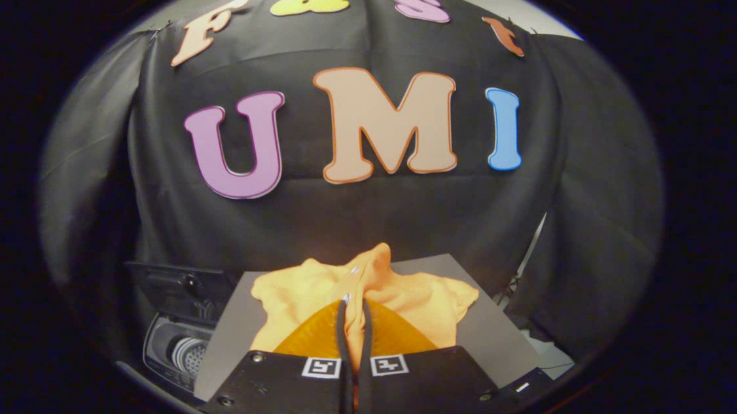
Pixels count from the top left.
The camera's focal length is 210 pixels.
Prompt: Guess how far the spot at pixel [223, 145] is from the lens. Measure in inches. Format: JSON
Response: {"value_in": 16.9}

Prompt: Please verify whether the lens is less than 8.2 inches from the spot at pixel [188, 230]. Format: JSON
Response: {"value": false}

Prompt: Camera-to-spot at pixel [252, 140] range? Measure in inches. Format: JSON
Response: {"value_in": 17.0}

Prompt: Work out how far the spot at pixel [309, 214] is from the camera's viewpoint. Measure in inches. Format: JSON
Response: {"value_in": 21.0}

